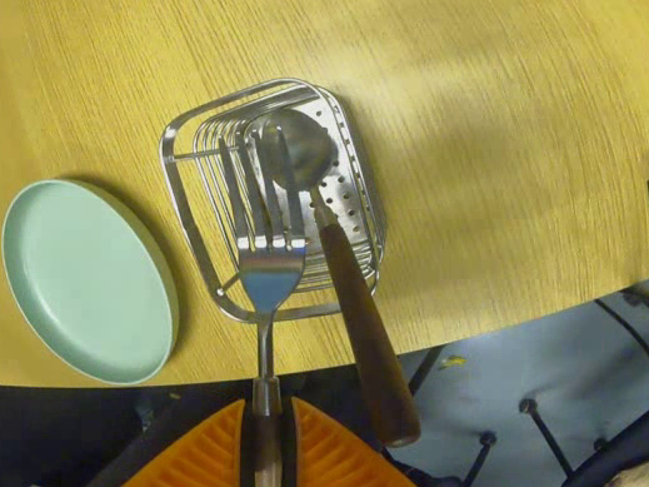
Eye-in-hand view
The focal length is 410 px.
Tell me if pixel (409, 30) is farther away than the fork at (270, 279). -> yes
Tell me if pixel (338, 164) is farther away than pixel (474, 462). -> no
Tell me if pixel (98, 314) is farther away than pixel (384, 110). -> yes
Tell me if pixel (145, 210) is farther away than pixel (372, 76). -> yes
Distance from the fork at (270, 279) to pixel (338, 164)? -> ~11.9cm
